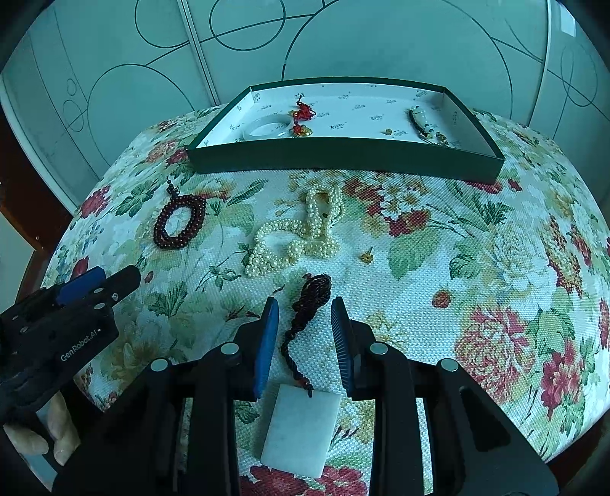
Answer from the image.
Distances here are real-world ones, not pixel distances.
[request] Could you work out the distance between point x=112, y=279 and point x=271, y=228?
[reply] 12.8cm.
[request] Could you work out the distance between point x=231, y=182 and point x=421, y=354?
[reply] 22.5cm.
[request] Could you work out the distance between point x=453, y=350 and point x=418, y=322?
[reply] 3.1cm.
[request] Need depth of point x=453, y=350 from the camera.
[reply] 11.3cm.
[request] Is it the case that point x=421, y=354 lies farther from the camera than point x=271, y=228?
[reply] No.
[request] Let me know the depth of point x=112, y=279.
[reply] 11.9cm.
[request] How far is point x=418, y=322 from where the picture was taken?
[reply] 12.8cm.
[request] quick q: point x=190, y=322 farther from cam than point x=231, y=182?
[reply] No.
